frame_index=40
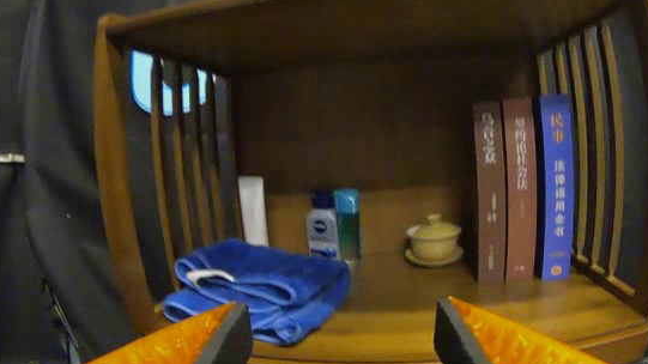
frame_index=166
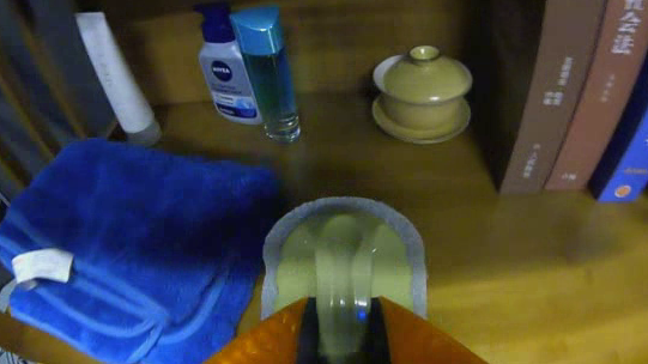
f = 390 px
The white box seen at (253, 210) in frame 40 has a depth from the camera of 24.2 in.
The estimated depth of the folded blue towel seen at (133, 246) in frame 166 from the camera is 8.2 in.
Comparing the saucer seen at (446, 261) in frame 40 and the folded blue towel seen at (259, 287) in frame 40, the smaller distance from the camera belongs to the folded blue towel.
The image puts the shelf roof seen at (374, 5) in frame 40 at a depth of 12.8 in.
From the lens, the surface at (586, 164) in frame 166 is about 9.7 in away.
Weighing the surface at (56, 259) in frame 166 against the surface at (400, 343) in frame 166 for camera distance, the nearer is the surface at (400, 343) in frame 166.
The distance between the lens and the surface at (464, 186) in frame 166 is 11.4 in.
